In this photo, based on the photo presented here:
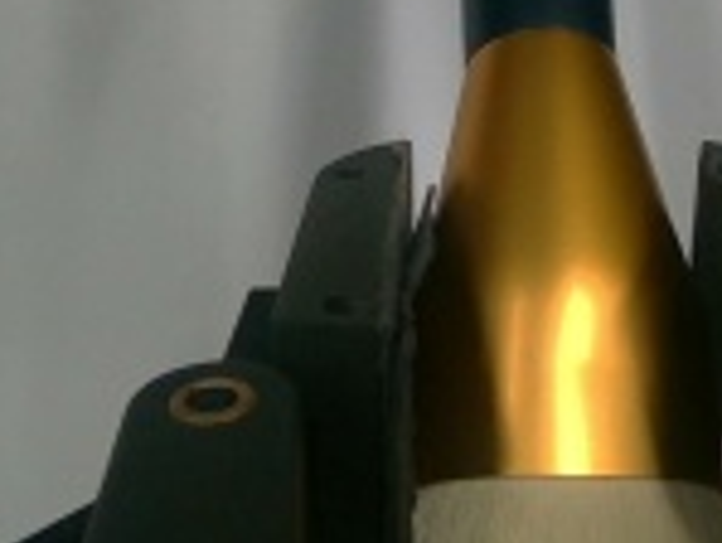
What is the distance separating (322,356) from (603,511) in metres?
0.021

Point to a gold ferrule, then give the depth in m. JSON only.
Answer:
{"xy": [554, 312], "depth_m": 0.076}

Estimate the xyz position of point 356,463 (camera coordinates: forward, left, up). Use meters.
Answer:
(0.069, 0.000, -0.012)

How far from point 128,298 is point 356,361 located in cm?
15.0

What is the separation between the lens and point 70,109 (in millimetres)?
215

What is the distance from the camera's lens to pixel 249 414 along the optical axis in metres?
0.066

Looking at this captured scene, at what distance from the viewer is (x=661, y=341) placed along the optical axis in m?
0.077

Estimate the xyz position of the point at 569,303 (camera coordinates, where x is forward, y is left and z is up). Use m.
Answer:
(0.076, -0.015, -0.002)

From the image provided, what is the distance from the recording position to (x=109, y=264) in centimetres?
21.1

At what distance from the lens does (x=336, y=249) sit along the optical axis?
7.6 centimetres

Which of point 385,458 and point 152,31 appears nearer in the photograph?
point 385,458

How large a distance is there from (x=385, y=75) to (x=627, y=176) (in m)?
0.132

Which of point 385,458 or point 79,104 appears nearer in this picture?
point 385,458

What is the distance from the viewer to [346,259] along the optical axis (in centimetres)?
7.4

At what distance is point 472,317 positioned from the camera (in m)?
0.078

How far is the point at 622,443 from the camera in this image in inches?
2.84

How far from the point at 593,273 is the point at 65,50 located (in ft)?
0.544
